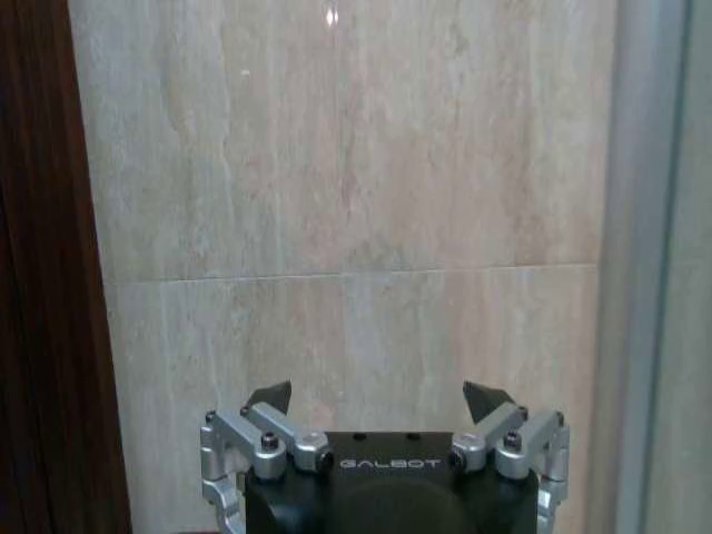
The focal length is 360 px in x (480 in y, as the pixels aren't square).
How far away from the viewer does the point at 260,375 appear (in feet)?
1.114

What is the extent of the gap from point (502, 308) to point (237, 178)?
0.251 meters

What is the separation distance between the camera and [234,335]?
0.336m

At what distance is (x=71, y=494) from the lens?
350 mm

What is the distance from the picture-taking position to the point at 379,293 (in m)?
0.323

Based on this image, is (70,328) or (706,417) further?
(70,328)

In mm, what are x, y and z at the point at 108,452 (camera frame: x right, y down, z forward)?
(-244, 130, 350)

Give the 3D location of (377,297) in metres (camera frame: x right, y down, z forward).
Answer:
(0.018, 0.015, 0.324)

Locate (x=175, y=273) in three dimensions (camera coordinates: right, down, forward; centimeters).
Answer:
(-16.8, -0.1, 33.1)

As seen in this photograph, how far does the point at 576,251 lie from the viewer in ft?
1.017

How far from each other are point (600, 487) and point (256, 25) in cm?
42.5

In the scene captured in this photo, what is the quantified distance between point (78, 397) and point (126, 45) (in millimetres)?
245

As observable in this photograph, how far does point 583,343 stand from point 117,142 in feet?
1.438

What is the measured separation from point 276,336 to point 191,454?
129 millimetres

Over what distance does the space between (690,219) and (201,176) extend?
387 millimetres

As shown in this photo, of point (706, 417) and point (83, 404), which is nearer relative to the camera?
point (706, 417)

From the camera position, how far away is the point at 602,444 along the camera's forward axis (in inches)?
12.26

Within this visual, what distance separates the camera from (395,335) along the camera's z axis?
1.076 feet

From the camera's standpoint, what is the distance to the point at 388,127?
30.4cm

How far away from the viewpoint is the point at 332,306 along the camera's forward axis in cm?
32.7
